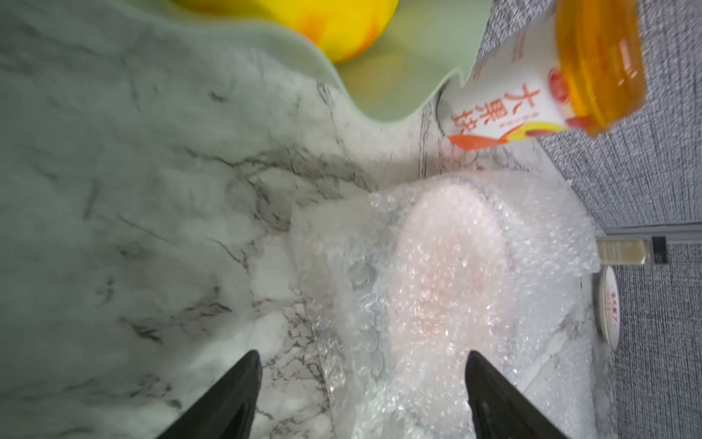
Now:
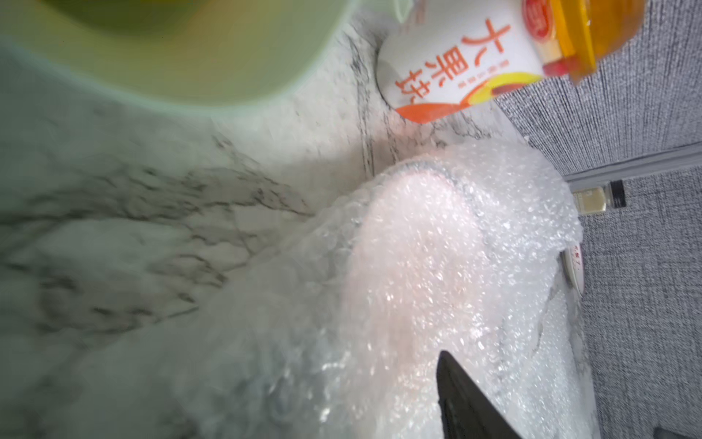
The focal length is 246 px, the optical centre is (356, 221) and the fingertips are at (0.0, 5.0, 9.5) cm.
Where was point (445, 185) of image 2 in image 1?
[478, 198]
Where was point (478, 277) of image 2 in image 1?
[497, 278]
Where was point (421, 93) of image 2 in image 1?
[470, 127]
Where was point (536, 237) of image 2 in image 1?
[555, 259]
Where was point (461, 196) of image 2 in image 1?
[491, 209]
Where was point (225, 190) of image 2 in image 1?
[337, 168]
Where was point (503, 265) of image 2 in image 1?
[521, 275]
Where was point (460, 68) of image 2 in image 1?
[501, 113]
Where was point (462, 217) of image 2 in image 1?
[489, 226]
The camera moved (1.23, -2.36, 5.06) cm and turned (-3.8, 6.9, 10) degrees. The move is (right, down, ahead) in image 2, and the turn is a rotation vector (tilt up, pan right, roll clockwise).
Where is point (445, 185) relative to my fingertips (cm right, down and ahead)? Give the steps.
Same point in image 1: (478, 198)
Lens distortion: small
Without the rotation = (478, 198) rotated by (3.8, -6.9, -10) degrees = (437, 165)
Disparity in y = 165 - 185 = -20 px
Pixels from centre = 165 - 221 = -56 px
Depth = (focal length * move down - pixels from centre * move ahead) / disparity = (246 * (-2.36) - (-56) * 5.06) / (-20) = (-580.56 - (-283.36)) / (-20) = -297.2 / (-20) = 14.9 cm
Right of the camera = (x - centre x) * depth / focal length = (445 - 356) * 14.9 / 246 = 5.4 cm
Down from the camera = (y - centre y) * depth / focal length = (185 - 221) * 14.9 / 246 = -2.2 cm
Offset = (right, down, depth) - fingertips = (5.4, -2.2, 14.9) - (0.0, 5.0, 9.5) = (5.4, -7.2, 5.4) cm
Between the fingers? no
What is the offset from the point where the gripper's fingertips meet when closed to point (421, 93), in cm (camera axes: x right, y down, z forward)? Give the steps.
Same point in image 1: (470, 127)
Lens distortion: small
Without the rotation = (470, 127) rotated by (3.8, -6.9, -10) degrees = (420, 97)
Disparity in y = 97 - 93 = 4 px, too small to triangulate
Estimated depth ≈ 15.0 cm
Right of the camera ≈ 4.0 cm
Down from the camera ≈ -7.3 cm
Offset = (right, down, depth) - fingertips = (4.0, -7.3, 15.0) - (0.0, 5.0, 9.5) = (4.0, -12.3, 5.5) cm
Between the fingers? no
